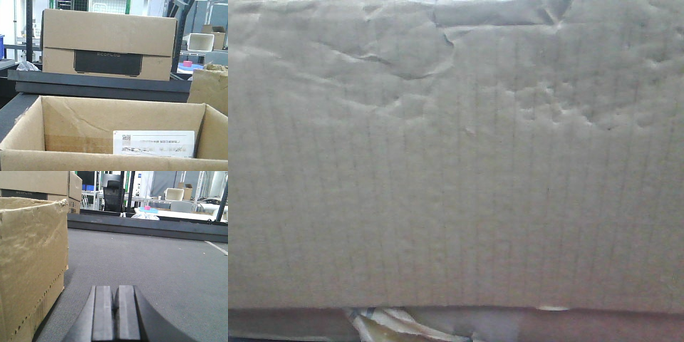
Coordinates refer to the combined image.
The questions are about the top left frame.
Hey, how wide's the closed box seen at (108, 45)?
That'd be about 21.3 cm.
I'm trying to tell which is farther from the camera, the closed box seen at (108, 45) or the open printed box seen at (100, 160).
Farther: the closed box
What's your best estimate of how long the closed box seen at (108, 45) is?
Probably 47.0 cm.
